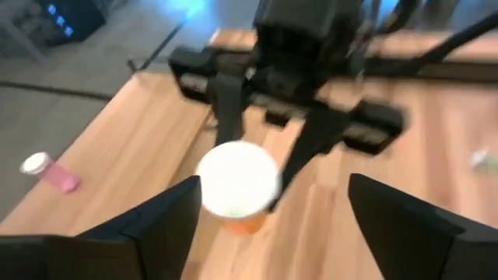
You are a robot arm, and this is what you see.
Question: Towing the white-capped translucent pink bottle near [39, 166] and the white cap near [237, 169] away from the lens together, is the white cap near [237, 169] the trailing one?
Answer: yes

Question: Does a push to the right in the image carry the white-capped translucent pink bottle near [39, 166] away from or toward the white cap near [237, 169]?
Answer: toward

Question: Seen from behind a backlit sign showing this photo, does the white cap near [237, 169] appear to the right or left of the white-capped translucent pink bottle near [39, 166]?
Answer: left

